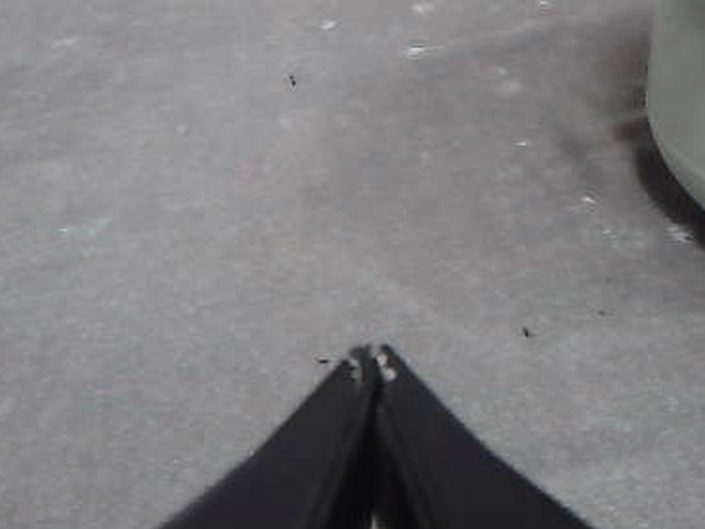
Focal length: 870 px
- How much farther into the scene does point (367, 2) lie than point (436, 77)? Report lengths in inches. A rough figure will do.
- I'd say 4 in.
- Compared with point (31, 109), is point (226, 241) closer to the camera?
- Yes.
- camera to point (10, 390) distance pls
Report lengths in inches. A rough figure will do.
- Close to 13 in.
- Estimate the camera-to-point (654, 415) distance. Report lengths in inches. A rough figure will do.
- Looks like 11 in.
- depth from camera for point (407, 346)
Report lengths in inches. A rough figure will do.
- Looks like 13 in.
